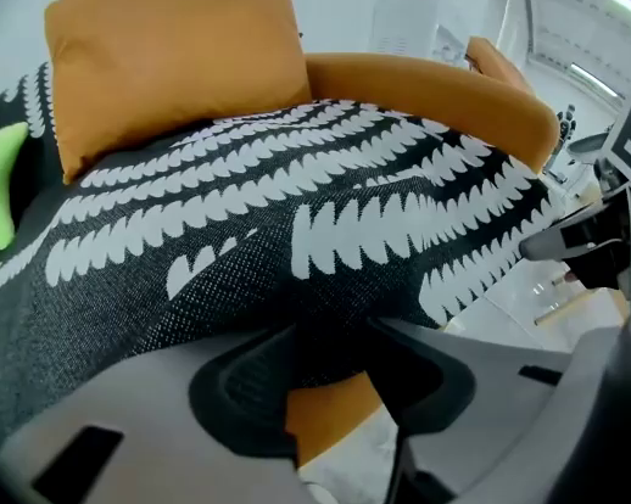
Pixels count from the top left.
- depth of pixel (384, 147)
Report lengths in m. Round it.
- 0.20 meters
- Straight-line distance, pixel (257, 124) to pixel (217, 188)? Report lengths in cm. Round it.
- 14 centimeters
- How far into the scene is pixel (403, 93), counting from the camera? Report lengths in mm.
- 212 millimeters
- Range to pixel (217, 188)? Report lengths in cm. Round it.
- 16 centimeters
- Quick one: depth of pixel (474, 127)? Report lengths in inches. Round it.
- 6 inches
